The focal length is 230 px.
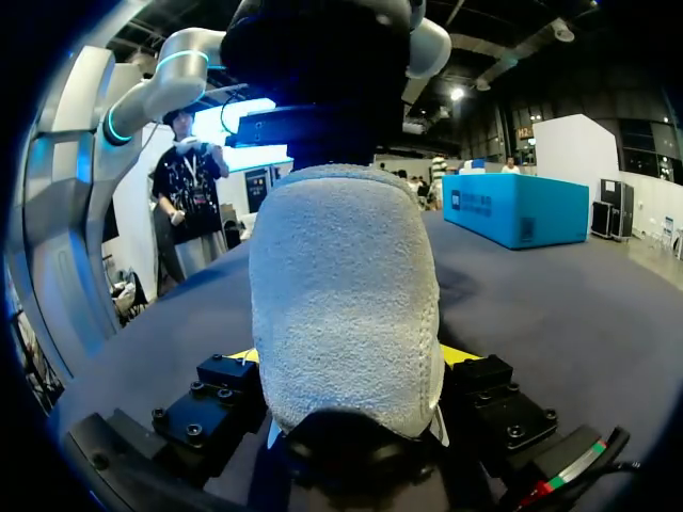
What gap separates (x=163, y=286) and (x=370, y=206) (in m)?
3.094

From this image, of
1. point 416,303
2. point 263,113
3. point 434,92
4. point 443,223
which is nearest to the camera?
point 416,303

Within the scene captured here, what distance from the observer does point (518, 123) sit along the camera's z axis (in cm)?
411.6

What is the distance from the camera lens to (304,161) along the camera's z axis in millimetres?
113

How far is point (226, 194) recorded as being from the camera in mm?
3609

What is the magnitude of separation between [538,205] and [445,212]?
34.4 centimetres

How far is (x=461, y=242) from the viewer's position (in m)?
0.417

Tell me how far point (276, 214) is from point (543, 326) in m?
0.224

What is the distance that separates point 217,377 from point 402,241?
0.080 m

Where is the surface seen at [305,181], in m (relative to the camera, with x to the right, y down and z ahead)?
(-0.015, -0.024, 0.063)

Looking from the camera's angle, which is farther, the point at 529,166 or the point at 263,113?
the point at 529,166

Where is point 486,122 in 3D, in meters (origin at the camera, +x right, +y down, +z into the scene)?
(3.843, -4.157, 4.867)

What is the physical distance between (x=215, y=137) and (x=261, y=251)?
6.776ft

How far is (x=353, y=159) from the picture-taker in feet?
0.360

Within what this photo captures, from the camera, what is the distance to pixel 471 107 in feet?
16.015

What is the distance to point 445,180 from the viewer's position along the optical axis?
1.997 feet

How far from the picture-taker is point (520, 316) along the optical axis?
0.560 feet

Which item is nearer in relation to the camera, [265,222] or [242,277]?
[265,222]

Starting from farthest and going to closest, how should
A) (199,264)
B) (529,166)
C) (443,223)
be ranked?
(529,166)
(199,264)
(443,223)

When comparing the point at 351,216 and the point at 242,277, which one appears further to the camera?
the point at 242,277

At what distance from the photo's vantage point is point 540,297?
0.191 metres

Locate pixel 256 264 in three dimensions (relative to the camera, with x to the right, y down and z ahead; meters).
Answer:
(-0.030, 0.000, 0.063)

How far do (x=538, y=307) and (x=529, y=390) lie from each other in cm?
11.8
